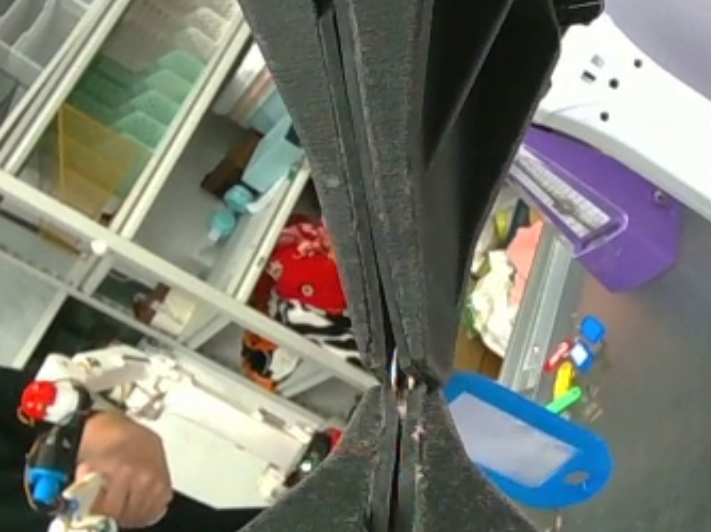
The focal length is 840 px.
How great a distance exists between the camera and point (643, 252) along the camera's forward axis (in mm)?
823

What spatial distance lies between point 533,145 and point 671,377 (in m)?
0.26

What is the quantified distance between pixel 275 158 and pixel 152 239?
0.45 meters

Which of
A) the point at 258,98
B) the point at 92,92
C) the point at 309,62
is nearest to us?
the point at 309,62

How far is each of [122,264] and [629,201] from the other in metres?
1.51

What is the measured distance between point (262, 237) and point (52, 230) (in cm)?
55.6

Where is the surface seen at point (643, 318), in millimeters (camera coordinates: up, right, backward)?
(-53, 292, -820)

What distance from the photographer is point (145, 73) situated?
7.651 feet

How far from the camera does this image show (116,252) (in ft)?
6.54

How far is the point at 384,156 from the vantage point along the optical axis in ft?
0.44

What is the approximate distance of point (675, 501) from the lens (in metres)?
0.66

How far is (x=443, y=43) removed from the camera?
0.484 feet

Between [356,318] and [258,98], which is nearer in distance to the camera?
[356,318]

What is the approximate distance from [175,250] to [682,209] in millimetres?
1832

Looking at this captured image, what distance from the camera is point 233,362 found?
95.61 inches

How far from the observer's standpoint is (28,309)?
237.9 centimetres

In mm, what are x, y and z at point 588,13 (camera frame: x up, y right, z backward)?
(53, 49, -173)

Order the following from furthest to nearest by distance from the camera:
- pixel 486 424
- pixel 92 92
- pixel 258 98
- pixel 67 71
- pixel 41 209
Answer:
pixel 258 98
pixel 92 92
pixel 67 71
pixel 41 209
pixel 486 424

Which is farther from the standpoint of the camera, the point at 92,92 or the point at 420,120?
the point at 92,92

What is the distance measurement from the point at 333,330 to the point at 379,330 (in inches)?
79.72

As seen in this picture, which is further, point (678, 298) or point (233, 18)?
point (233, 18)

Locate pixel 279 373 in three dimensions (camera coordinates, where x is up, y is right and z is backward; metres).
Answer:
(-0.301, -0.206, -2.364)

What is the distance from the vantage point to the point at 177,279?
2.05 metres
